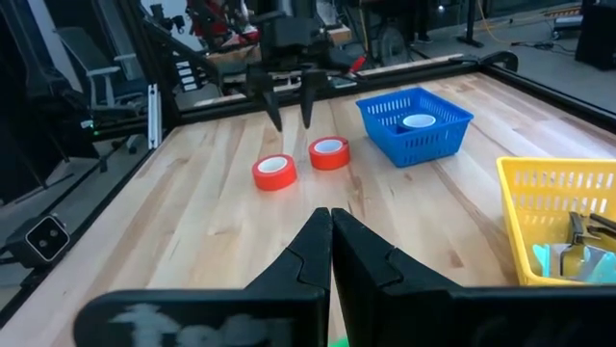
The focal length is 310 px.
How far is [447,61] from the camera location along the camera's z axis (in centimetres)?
75.4

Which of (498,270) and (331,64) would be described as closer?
(498,270)

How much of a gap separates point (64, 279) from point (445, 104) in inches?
21.39

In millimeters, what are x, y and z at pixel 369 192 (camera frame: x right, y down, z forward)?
(79, 24, 397)

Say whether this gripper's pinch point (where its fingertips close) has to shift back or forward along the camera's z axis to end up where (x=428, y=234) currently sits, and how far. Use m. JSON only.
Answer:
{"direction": "forward", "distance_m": 0.210}

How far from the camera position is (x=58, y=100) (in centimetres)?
71.7

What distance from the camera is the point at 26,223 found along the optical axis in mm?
374

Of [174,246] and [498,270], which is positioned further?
[174,246]

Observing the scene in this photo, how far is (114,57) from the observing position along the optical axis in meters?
3.410

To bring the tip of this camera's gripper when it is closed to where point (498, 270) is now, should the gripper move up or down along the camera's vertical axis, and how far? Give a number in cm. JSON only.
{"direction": "down", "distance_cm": 6.6}

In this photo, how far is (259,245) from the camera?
350 millimetres

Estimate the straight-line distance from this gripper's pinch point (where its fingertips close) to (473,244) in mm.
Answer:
245

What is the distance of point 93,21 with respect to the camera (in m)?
3.209

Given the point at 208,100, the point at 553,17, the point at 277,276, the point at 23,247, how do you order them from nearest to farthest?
the point at 277,276 < the point at 23,247 < the point at 208,100 < the point at 553,17

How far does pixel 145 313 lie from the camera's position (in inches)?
1.32

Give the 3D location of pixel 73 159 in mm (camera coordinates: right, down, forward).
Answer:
(-2330, -134, 3106)

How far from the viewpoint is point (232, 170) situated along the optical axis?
1.682 ft

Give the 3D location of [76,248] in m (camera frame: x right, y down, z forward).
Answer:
(-0.298, 0.097, 0.402)

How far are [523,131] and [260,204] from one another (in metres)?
0.392

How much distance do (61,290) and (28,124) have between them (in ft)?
10.494

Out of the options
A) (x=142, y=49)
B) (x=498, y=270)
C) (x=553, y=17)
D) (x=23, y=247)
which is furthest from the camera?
(x=553, y=17)

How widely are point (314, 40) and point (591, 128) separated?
15.55 inches

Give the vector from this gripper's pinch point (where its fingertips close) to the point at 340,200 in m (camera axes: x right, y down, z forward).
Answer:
(0.031, 0.015, 0.285)

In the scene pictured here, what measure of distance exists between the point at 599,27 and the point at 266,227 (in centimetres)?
357.5

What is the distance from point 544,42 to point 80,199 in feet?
15.075

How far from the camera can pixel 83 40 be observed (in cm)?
297.6

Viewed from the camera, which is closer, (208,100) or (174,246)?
(174,246)
